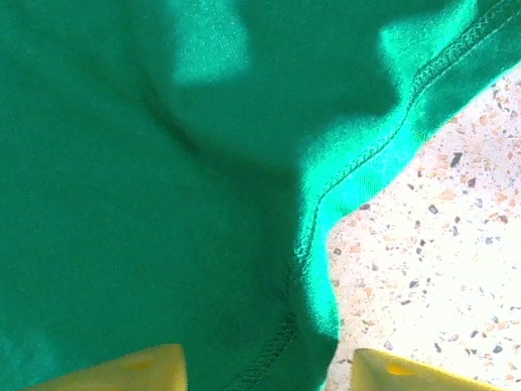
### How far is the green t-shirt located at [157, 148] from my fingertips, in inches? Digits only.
3

